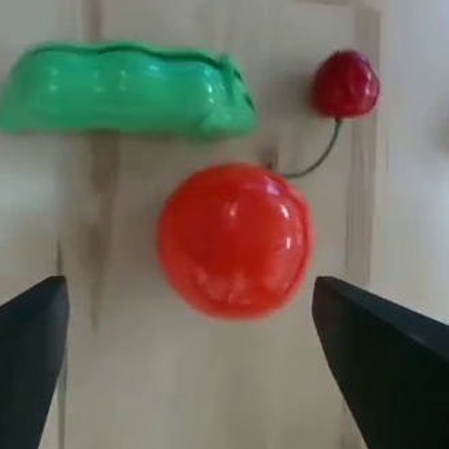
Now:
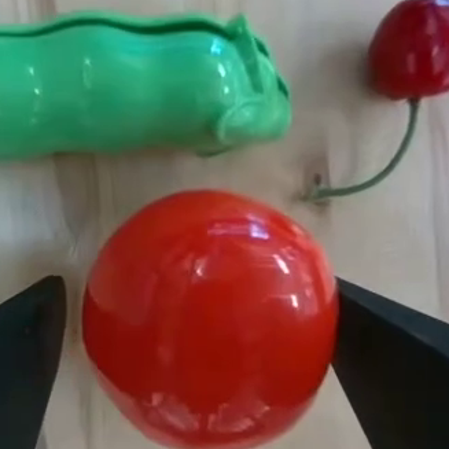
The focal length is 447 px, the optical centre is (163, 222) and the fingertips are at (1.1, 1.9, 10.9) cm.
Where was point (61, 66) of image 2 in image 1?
[108, 75]
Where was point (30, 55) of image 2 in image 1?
[90, 66]
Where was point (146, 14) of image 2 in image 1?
[163, 43]
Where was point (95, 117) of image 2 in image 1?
[126, 110]
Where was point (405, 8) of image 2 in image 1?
[336, 59]
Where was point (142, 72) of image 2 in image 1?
[159, 84]
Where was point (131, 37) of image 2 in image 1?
[154, 60]
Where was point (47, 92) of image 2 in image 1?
[98, 91]
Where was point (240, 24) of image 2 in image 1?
[225, 58]
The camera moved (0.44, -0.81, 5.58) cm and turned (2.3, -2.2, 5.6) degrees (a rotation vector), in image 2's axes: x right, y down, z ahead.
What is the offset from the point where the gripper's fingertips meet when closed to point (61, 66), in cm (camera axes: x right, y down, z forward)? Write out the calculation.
Match in image 1: (108, 75)
Lens distortion: small
With the camera's turn undone = (108, 75) rotated by (-2.3, 2.2, -5.6) degrees = (113, 100)
Parallax in x = 113 - 61 = 52 px
Pixels from centre = 113 - 163 = -50 px
Depth = (focal length * move right - pixels from centre * move ahead) / parallax = (447 * 0.44 - (-50) * 5.58) / 52 = (196.68 - (-279)) / 52 = 475.68 / 52 = 9.1 cm
Right of the camera = (x - centre x) * depth / focal length = (61 - 163) * 9.1 / 447 = -2.1 cm
Down from the camera = (y - centre y) * depth / focal length = (66 - 222) * 9.1 / 447 = -3.2 cm
Offset = (right, down, depth) - fingertips = (-2.1, -3.2, 9.1) - (1.1, 1.9, 10.9) = (-3.2, -5.1, -1.8) cm
Between the fingers? no
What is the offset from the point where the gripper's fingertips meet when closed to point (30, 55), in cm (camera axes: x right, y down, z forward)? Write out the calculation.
Match in image 1: (90, 66)
Lens distortion: small
With the camera's turn undone = (90, 66) rotated by (-2.3, 2.2, -5.6) degrees = (95, 94)
Parallax in x = 95 - 30 = 65 px
Pixels from centre = 95 - 163 = -68 px
Depth = (focal length * move right - pixels from centre * move ahead) / parallax = (447 * 0.44 - (-68) * 5.58) / 65 = (196.68 - (-379.44)) / 65 = 576.12 / 65 = 8.9 cm
Right of the camera = (x - centre x) * depth / focal length = (30 - 163) * 8.9 / 447 = -2.6 cm
Down from the camera = (y - centre y) * depth / focal length = (55 - 222) * 8.9 / 447 = -3.3 cm
Offset = (right, down, depth) - fingertips = (-2.6, -3.3, 8.9) - (1.1, 1.9, 10.9) = (-3.7, -5.2, -2.0) cm
Between the fingers? no
